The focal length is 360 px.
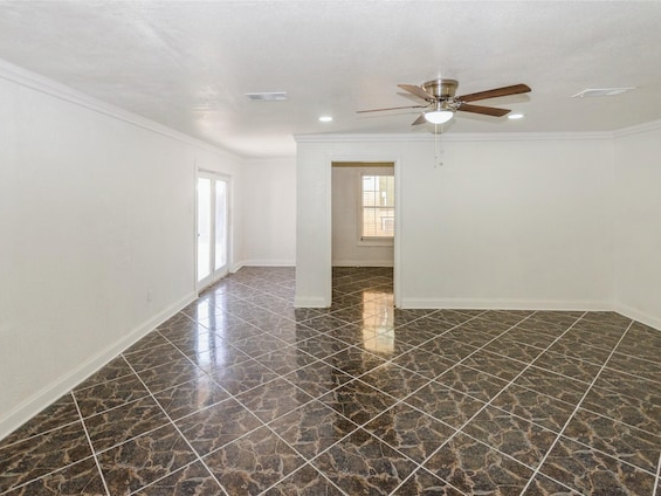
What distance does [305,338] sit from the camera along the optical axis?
4025 millimetres

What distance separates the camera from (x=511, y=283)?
5.18 metres

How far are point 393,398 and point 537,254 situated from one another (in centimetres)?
353

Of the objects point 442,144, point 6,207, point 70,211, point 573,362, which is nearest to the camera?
point 6,207

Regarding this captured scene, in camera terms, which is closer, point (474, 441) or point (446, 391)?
point (474, 441)

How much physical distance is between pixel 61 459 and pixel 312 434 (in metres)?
1.51

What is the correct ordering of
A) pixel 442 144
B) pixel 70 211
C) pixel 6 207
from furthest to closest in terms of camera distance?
pixel 442 144
pixel 70 211
pixel 6 207

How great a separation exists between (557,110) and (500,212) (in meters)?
1.62

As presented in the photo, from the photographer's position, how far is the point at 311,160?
200 inches

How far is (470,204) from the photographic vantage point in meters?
5.12

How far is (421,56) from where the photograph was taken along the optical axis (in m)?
2.36

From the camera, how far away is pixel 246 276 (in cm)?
731

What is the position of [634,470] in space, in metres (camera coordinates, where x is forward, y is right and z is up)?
(2.07, 1.73, -1.27)

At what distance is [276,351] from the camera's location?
3657 millimetres

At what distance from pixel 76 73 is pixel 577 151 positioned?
5.76 metres

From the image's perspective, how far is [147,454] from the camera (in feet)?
6.97

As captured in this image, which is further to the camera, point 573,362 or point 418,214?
point 418,214

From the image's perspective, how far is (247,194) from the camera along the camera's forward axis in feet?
27.2

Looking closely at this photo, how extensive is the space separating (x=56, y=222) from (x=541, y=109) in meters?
4.59

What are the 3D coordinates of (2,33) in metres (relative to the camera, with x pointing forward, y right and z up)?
(1.94, -1.82, 1.19)

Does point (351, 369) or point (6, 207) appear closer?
point (6, 207)

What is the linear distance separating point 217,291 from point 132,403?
3426mm

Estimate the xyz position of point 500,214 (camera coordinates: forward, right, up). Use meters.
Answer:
(5.11, 2.40, 0.47)
